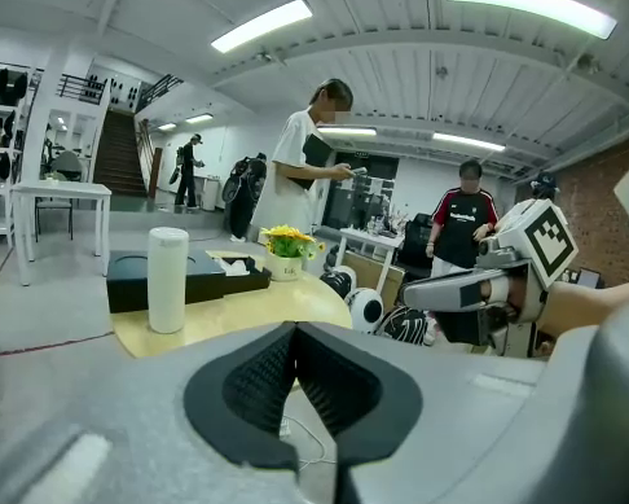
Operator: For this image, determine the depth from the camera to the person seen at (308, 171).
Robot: 3 feet.
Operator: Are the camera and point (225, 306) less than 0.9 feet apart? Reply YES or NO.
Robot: NO.
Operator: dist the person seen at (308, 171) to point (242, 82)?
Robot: 10 feet.
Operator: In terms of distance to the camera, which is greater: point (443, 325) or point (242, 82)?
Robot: Point (242, 82).
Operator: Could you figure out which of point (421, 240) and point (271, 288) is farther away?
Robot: Point (421, 240).
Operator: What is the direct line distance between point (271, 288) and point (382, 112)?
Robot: 12 feet.
